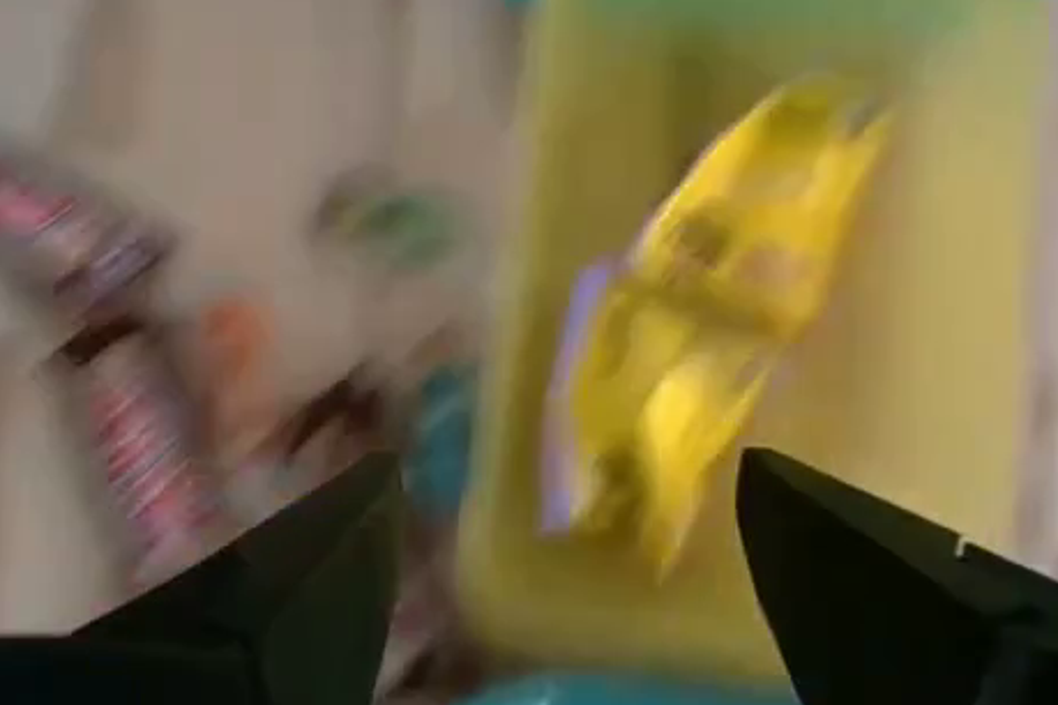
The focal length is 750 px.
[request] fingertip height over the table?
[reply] about 140 mm
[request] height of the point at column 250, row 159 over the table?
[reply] about 0 mm
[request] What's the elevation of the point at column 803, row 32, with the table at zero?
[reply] about 17 mm
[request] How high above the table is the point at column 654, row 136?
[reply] about 16 mm
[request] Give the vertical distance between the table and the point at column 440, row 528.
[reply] about 17 mm
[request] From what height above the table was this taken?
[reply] about 251 mm
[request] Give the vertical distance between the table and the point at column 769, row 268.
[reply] about 25 mm
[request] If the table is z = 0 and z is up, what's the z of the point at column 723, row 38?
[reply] about 15 mm
